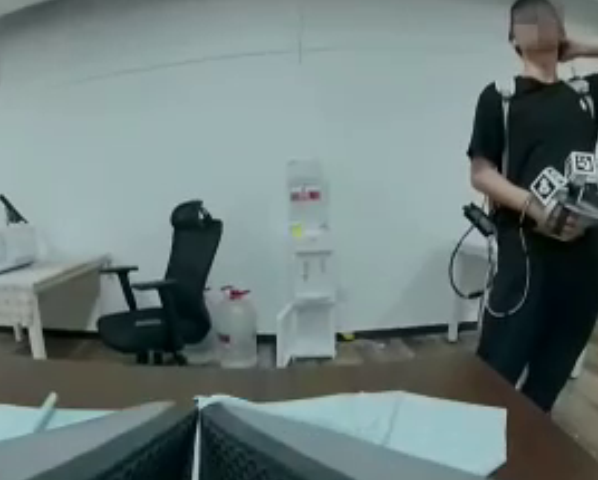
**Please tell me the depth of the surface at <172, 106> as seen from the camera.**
218.5 centimetres

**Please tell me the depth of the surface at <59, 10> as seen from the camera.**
196.1 centimetres

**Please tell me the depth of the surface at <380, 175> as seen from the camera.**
240.2 centimetres

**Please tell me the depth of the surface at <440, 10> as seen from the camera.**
233.2 centimetres

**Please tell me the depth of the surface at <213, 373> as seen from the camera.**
57.6 centimetres

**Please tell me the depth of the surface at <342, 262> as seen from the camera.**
243.5 centimetres

